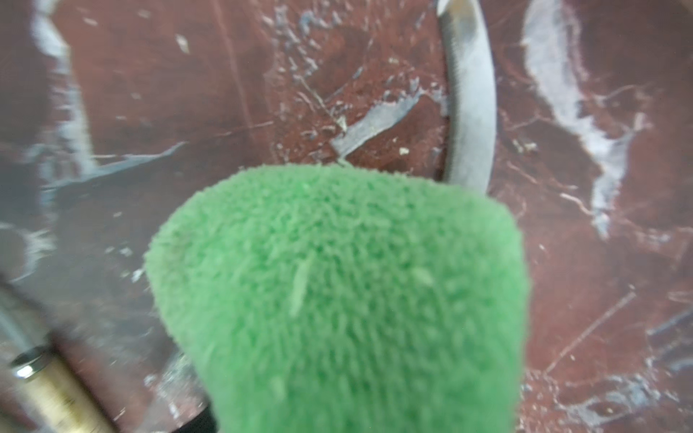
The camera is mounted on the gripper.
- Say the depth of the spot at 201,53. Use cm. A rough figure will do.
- Somewhere near 8 centimeters.
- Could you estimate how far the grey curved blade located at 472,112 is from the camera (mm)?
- About 83 millimeters from the camera.
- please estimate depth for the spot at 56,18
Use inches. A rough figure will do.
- 3 inches or so.
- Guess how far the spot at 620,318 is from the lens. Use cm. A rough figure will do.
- About 11 centimeters.
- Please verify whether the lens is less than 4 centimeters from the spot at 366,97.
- no
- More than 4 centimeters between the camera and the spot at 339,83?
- yes
